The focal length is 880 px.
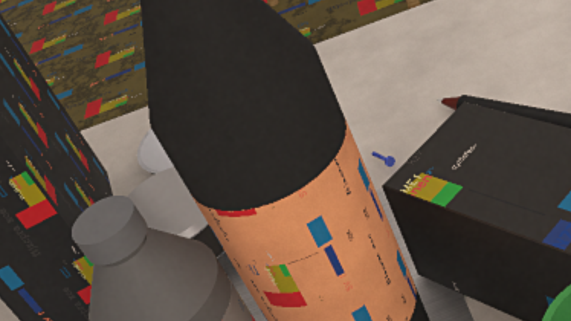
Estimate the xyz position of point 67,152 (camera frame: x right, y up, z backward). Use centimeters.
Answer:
(-14.8, 0.5, -60.7)

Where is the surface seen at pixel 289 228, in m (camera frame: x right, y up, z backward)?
(0.002, -0.029, -0.368)

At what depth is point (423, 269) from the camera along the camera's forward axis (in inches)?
19.54

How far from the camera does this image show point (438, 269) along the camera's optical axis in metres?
0.483

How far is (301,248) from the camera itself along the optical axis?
37.6 centimetres

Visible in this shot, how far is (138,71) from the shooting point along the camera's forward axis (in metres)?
2.438

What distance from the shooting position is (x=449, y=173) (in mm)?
452

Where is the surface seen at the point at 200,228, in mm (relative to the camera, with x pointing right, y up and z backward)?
(-54, -44, -565)

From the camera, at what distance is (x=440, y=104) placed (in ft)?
2.058

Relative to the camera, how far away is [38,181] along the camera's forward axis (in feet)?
1.602

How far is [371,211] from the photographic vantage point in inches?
15.56

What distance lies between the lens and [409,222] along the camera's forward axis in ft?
1.541
